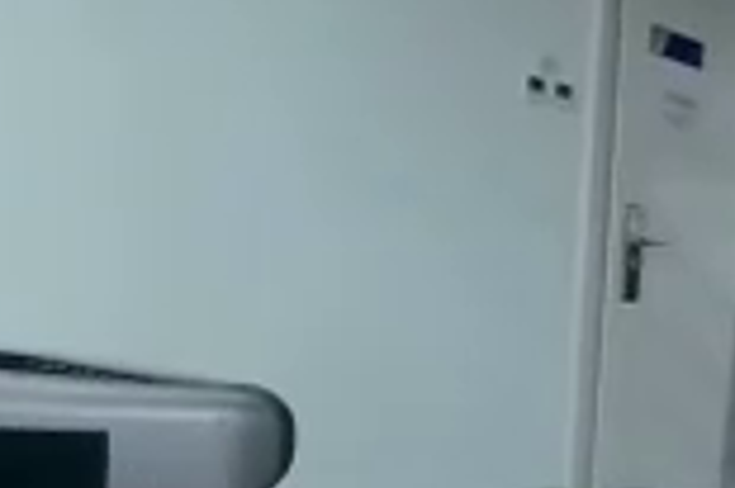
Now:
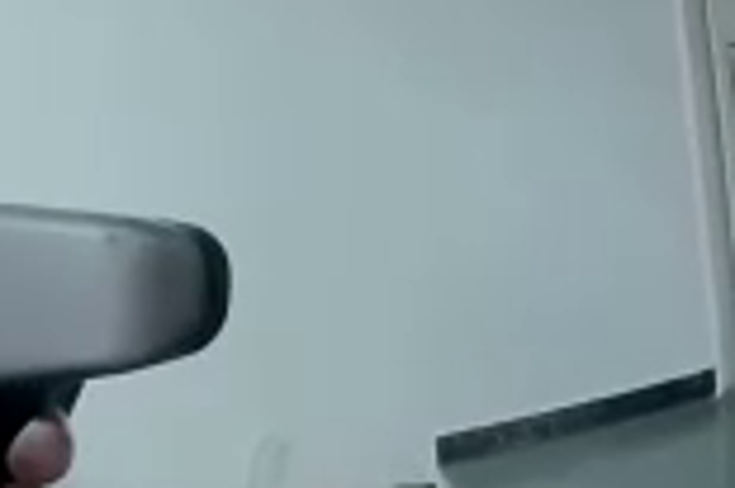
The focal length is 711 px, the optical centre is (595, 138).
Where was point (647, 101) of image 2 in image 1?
[541, 251]
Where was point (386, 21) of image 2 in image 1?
[306, 131]
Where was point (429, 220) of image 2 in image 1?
[309, 335]
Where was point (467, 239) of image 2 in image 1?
[343, 359]
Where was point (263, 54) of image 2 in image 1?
[178, 140]
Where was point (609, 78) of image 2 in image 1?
[509, 223]
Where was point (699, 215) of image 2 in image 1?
[571, 368]
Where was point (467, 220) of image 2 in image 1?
[346, 341]
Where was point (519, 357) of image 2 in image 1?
[373, 483]
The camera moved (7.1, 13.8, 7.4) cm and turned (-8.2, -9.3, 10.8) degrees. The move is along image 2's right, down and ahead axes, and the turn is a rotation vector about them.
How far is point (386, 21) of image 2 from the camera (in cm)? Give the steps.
In image 1: (306, 131)
Lens distortion: too large to triangulate
Estimated depth ≈ 181.5 cm
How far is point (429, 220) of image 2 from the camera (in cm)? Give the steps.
In image 1: (309, 335)
Lens distortion: too large to triangulate
Estimated depth ≈ 181.2 cm
